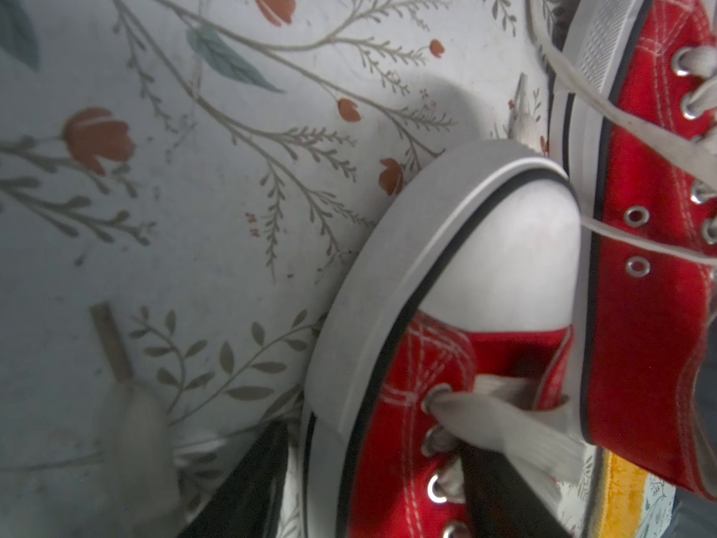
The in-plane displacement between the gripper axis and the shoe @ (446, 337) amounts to 20 mm to the right and 35 mm up.
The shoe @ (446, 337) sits 80 mm from the camera.
